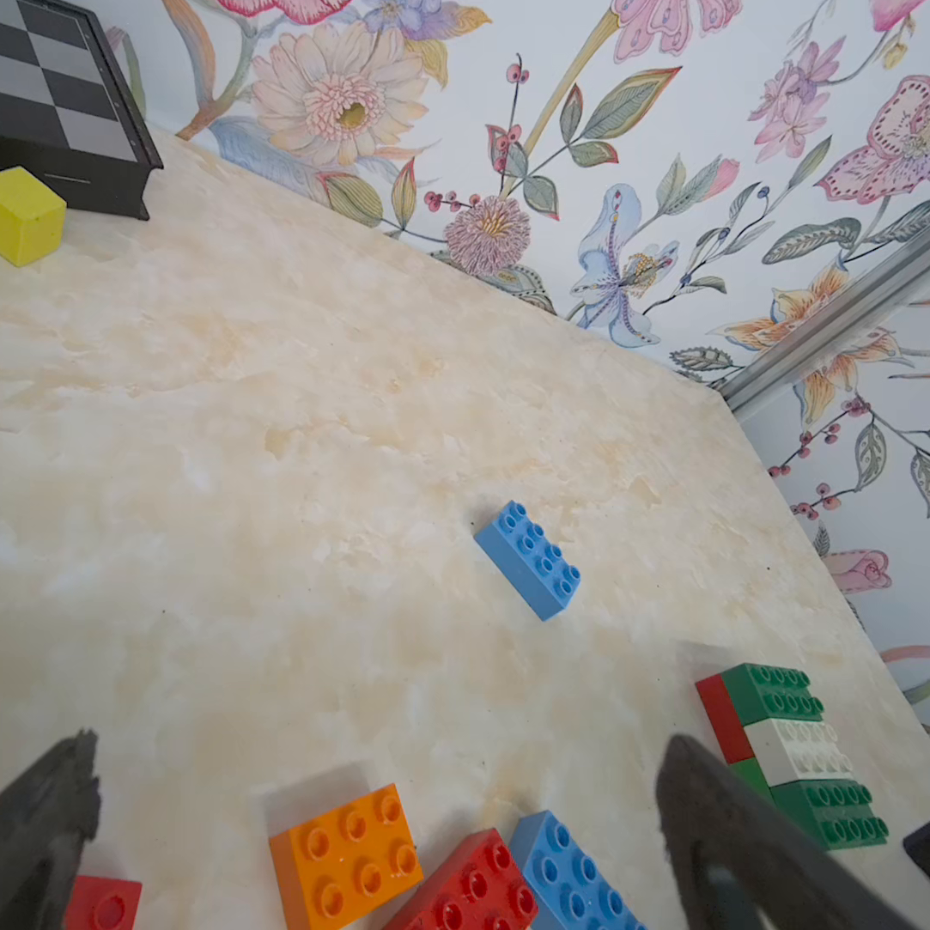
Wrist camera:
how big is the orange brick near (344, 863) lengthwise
approximately 2.0 in
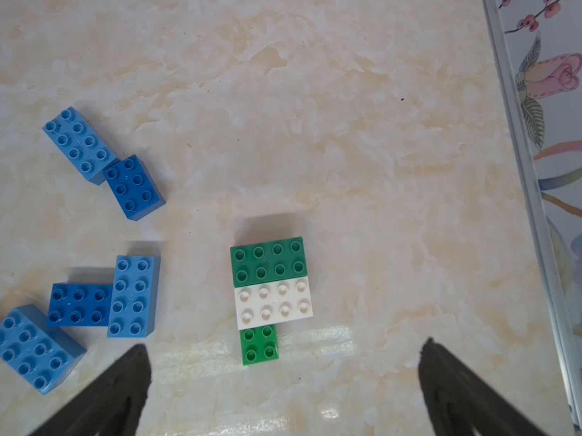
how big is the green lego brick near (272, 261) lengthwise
approximately 2.5 in
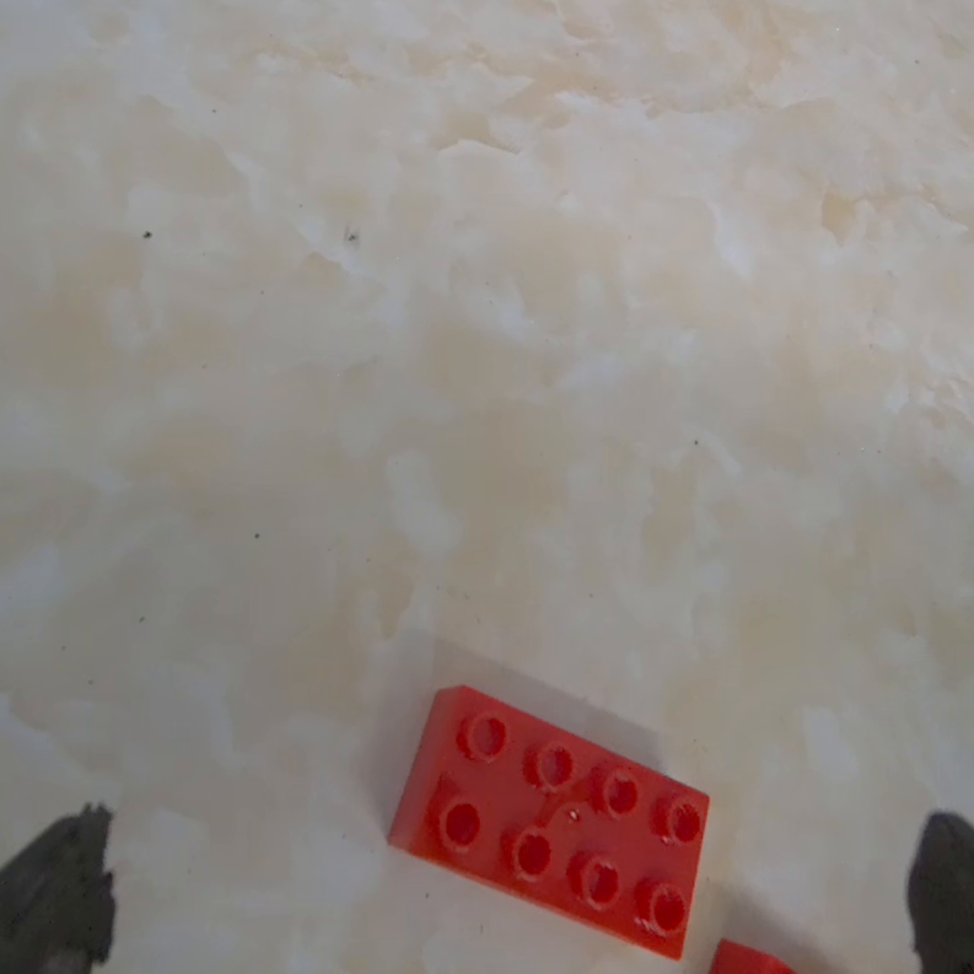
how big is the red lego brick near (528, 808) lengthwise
approximately 2.6 in
